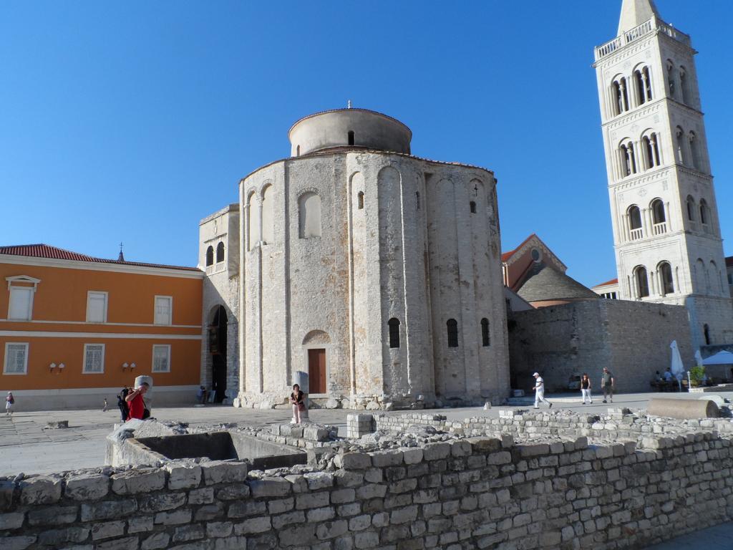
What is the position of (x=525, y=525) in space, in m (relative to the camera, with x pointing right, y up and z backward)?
(1.67, -2.64, -5.66)

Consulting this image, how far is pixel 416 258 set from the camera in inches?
872

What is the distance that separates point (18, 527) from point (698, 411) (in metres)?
9.83

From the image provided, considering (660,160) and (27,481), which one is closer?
(27,481)

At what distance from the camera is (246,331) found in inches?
983

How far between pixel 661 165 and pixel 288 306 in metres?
30.3

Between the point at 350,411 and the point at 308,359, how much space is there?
3037mm

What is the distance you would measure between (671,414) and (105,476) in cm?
951

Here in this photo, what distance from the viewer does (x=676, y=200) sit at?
3672 cm

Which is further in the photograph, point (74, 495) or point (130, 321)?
point (130, 321)

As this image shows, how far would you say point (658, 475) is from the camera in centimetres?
688

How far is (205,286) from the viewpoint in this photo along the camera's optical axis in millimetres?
30828

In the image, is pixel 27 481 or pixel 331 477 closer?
pixel 27 481

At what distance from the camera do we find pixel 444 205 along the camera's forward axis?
2386 cm

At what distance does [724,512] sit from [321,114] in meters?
23.2

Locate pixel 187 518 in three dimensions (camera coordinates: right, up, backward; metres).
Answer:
(-1.33, -1.81, -3.98)

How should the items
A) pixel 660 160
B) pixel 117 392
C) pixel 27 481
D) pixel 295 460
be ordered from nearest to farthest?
pixel 27 481
pixel 295 460
pixel 117 392
pixel 660 160

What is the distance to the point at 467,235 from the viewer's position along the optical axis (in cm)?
2359

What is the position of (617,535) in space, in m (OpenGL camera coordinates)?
(2.95, -3.06, -6.30)

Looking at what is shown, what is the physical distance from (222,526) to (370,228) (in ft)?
60.6

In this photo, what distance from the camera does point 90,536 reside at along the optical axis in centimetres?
365

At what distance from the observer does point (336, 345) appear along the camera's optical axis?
2216 cm

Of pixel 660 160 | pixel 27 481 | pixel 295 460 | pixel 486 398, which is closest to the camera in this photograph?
pixel 27 481
